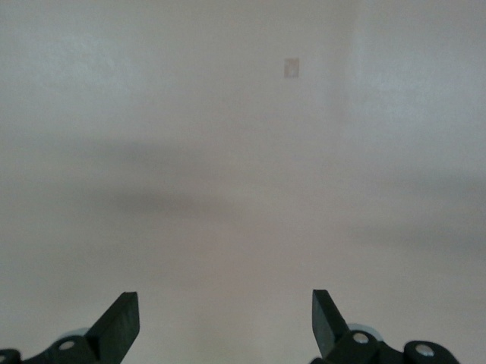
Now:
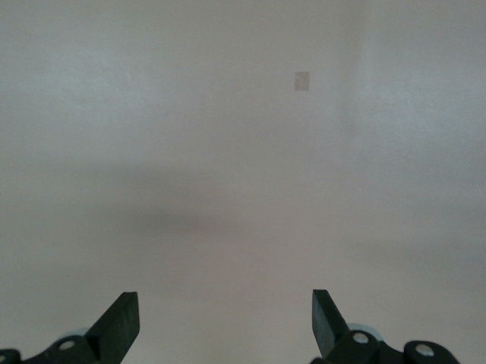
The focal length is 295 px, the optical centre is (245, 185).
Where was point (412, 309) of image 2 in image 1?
[398, 293]
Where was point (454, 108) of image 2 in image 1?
[444, 96]
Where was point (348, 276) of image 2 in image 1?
[337, 263]
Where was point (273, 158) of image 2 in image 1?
[263, 148]
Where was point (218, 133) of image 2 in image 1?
[206, 121]
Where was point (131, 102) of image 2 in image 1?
[115, 90]
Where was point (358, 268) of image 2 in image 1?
[346, 255]
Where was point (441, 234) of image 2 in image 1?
[428, 222]
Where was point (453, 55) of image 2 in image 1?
[446, 41]
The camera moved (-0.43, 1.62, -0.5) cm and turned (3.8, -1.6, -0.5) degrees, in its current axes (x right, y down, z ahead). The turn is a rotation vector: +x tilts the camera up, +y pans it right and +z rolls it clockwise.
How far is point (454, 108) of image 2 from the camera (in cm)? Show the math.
Same point in image 1: (444, 96)
Lens distortion: small
Corrected for the turn = (444, 96) rotated by (-3.8, 1.6, 0.5) degrees = (453, 117)
Parallax in y = 117 − 108 = 9 px, too small to triangulate
Depth ≈ 46.7 cm
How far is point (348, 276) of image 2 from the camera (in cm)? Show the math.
Same point in image 1: (337, 263)
Lens distortion: small
Corrected for the turn = (337, 263) rotated by (-3.8, 1.6, 0.5) degrees = (347, 286)
Parallax in y = 286 − 276 = 10 px
Pixels from centre = 286 − 185 = 101 px
Depth = (focal length × move down − pixels from centre × move ahead) / parallax = (295 × 1.62 − 101 × (-0.5)) / 10 = (477.9 − (-50.5)) / 10 = 528.4 / 10 = 52.8 cm
